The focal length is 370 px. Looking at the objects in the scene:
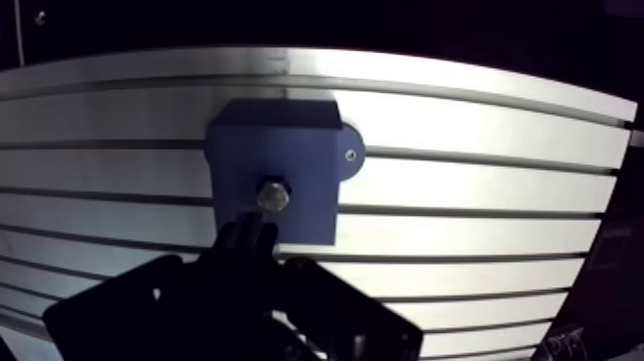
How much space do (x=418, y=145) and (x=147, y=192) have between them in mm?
224

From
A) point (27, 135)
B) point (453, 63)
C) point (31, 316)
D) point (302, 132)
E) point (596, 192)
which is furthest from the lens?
point (31, 316)

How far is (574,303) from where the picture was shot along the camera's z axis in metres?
1.690

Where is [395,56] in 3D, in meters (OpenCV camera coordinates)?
(0.054, -0.093, 0.240)

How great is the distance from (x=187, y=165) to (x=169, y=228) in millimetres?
66

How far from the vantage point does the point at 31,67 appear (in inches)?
9.19

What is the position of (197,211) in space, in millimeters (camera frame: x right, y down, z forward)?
(-101, 18, 297)

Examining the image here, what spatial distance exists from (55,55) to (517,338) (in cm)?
58.9

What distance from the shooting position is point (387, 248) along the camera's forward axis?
0.312m

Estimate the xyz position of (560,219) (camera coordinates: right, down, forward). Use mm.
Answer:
(237, 28, 303)

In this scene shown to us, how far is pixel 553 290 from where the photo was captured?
0.349 metres

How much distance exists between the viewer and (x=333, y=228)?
8.65 inches

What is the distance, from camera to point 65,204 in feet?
0.968

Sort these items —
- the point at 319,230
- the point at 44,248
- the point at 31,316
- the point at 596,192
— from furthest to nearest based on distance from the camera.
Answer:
the point at 31,316, the point at 44,248, the point at 596,192, the point at 319,230

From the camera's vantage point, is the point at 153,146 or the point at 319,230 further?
the point at 153,146

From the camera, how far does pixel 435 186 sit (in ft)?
0.935

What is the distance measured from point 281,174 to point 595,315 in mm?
2484

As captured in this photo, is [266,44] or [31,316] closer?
[266,44]

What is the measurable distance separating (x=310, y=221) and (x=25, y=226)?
12.97 inches

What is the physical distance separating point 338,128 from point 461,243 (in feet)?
0.600

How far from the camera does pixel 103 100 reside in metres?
0.251

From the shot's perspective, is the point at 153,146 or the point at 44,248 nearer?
the point at 153,146

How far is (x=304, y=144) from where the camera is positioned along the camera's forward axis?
0.196 m
